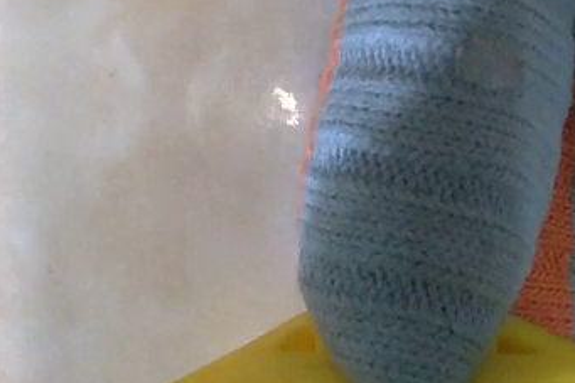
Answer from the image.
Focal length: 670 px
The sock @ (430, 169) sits 3.6 centimeters from the gripper's fingertips.
